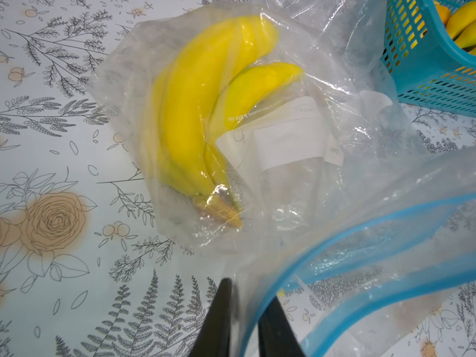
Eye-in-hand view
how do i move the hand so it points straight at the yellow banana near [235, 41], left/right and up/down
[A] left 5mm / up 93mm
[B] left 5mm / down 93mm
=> A
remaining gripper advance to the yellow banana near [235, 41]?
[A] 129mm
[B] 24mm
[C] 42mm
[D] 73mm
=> A
